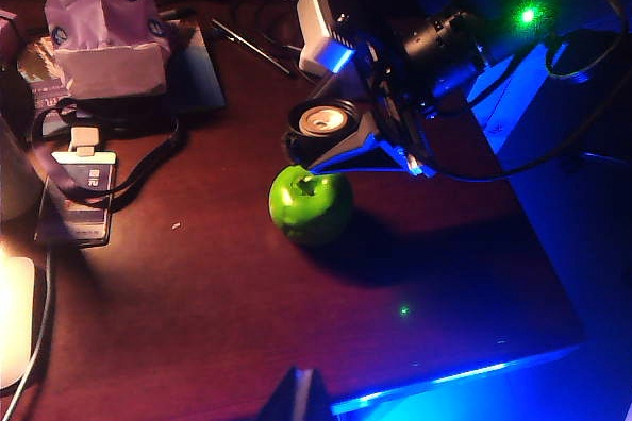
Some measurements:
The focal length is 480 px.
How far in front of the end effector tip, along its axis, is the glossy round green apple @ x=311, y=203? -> ~31.1cm.
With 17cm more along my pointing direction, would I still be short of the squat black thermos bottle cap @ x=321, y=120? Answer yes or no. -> Yes.
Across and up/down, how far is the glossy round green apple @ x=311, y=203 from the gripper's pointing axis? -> Left by 2.9cm; down by 15.0cm.
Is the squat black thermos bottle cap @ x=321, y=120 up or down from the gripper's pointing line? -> Down.
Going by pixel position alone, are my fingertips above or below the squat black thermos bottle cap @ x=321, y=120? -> Below.
